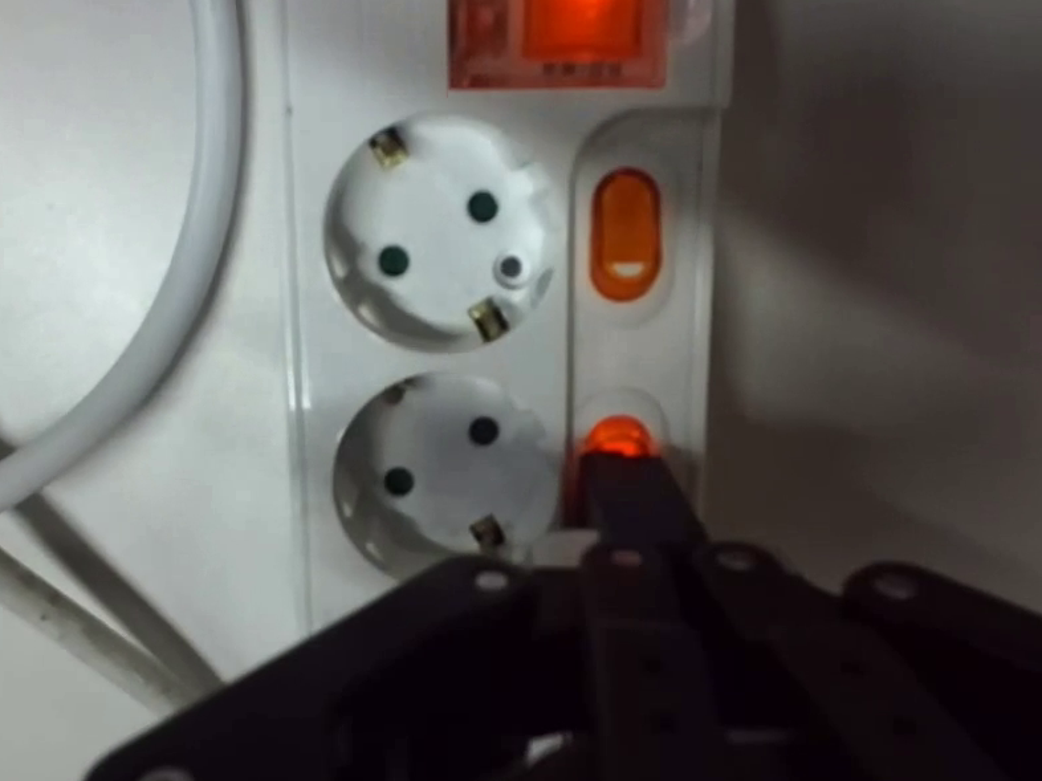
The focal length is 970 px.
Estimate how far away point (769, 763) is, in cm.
9.3
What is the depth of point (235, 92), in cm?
18.2
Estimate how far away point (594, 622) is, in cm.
10.7
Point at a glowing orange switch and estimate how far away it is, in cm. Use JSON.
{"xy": [621, 438], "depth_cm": 16.8}
